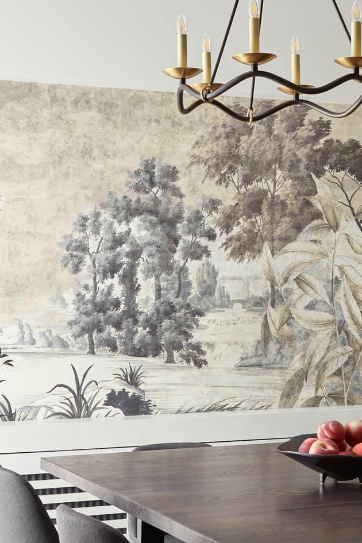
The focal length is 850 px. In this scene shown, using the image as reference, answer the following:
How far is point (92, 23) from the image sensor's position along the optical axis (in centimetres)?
381

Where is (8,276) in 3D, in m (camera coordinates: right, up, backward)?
(-0.75, -0.02, -3.68)

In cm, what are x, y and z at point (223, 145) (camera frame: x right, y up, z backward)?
(20, 60, -404)

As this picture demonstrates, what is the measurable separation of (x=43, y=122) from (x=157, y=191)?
61cm

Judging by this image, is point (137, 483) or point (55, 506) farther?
point (55, 506)

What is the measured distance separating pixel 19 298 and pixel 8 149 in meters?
0.65

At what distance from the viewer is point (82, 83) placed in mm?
3798

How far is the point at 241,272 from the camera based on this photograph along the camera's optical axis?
13.4ft

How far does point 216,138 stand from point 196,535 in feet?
8.22

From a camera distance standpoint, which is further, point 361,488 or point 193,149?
point 193,149

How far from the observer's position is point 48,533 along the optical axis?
2290 millimetres

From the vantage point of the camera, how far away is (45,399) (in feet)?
12.2

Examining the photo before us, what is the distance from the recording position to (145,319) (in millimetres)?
3918

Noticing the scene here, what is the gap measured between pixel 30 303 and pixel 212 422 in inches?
39.3

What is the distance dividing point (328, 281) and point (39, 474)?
5.47 feet

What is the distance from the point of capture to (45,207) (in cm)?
375

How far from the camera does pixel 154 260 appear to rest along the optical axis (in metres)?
3.94

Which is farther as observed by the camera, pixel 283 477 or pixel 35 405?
pixel 35 405

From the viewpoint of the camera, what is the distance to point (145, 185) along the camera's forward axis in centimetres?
391

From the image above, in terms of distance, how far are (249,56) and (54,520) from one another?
2289mm

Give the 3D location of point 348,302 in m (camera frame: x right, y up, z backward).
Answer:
(0.83, -0.15, -4.28)
